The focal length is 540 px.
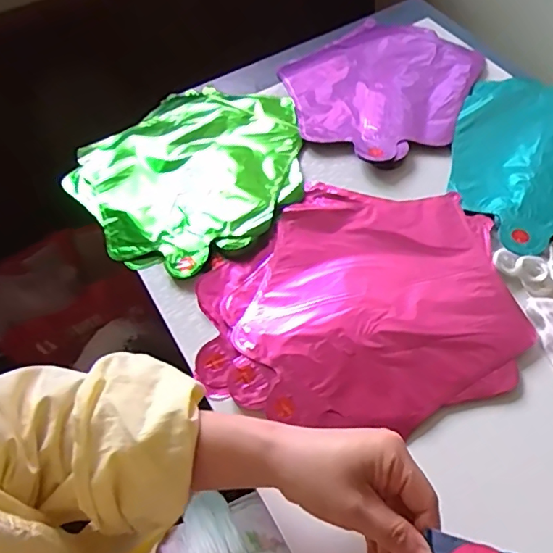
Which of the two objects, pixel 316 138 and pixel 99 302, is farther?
pixel 99 302

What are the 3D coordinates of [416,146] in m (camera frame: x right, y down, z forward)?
(0.151, -0.140, 0.571)

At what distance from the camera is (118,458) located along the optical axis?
34.3 cm

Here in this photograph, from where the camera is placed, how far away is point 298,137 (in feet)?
1.97

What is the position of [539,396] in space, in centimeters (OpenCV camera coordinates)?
(20.6, 9.3, 41.2)

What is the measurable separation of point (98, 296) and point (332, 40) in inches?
23.16

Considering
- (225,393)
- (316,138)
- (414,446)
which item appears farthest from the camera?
(316,138)

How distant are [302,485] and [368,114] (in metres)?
0.43

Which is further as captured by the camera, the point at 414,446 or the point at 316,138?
the point at 316,138

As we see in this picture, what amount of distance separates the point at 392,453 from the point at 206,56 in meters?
0.81

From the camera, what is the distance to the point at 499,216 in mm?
501

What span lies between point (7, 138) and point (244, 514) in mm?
844

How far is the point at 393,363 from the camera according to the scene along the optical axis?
0.43m

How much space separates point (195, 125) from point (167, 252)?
19.6 centimetres

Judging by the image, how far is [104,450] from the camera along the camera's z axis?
350 mm

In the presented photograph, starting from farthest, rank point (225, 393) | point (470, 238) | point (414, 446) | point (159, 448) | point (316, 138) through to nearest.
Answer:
1. point (316, 138)
2. point (470, 238)
3. point (225, 393)
4. point (414, 446)
5. point (159, 448)

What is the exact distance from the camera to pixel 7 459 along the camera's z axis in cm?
33.6

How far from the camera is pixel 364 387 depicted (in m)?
0.42

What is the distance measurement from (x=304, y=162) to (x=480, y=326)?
0.26m

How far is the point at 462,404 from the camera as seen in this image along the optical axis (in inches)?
16.27

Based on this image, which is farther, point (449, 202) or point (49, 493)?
point (449, 202)

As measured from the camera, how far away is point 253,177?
57.1 centimetres

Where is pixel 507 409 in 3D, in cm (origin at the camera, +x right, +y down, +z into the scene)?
(17.9, 10.3, 40.9)
